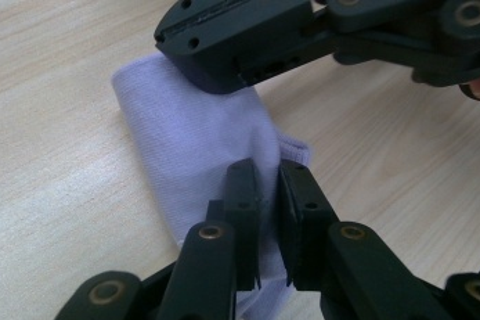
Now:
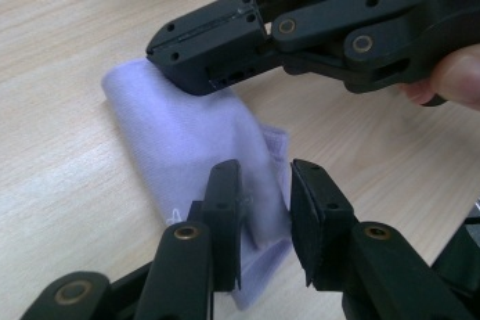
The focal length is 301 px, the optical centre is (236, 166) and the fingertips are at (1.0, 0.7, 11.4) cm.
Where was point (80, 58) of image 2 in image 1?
[87, 64]
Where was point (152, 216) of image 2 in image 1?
[162, 232]
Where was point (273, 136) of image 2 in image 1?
[294, 151]
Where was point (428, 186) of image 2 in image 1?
[464, 194]
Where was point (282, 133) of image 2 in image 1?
[305, 148]
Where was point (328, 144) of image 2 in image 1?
[352, 150]
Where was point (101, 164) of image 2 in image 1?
[108, 175]
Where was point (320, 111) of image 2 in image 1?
[343, 115]
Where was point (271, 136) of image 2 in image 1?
[292, 151]
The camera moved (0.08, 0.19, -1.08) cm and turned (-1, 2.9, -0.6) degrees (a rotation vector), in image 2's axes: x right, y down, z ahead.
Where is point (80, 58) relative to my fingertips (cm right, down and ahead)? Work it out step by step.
Match in image 1: (87, 64)
Lens distortion: small
Corrected for the turn = (87, 64) rotated by (1, -2.9, 0.6) degrees = (68, 54)
Shift in x = 68 - 80 = -12 px
Pixels from centre = 68 - 236 = -168 px
Depth = (focal length * move right - pixels from centre * move ahead) / shift = (301 * 0.08 - (-168) * (-1.08)) / (-12) = (24.08 - 181.44) / (-12) = -157.36 / (-12) = 13.1 cm
Right of the camera = (x - centre x) * depth / focal length = (80 - 236) * 13.1 / 301 = -6.8 cm
Down from the camera = (y - centre y) * depth / focal length = (58 - 166) * 13.1 / 301 = -4.7 cm
From the fingertips = (right, down, depth) - fingertips = (-6.8, -4.7, 13.1) - (1.0, 0.7, 11.4) = (-7.8, -5.4, 1.7) cm
Is that point where the fingertips would close? no
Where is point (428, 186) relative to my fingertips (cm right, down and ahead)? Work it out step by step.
Match in image 1: (464, 194)
Lens distortion: small, but the shift is too small to rely on once the turn is undone
Depth by eye: about 18.2 cm
Right of the camera = (x - centre x) * depth / focal length = (428 - 236) * 18.2 / 301 = 11.6 cm
Down from the camera = (y - centre y) * depth / focal length = (186 - 166) * 18.2 / 301 = 1.2 cm
From the fingertips = (right, down, depth) - fingertips = (11.6, 1.2, 18.2) - (1.0, 0.7, 11.4) = (10.6, 0.5, 6.8) cm
Is that point where the fingertips would close? no
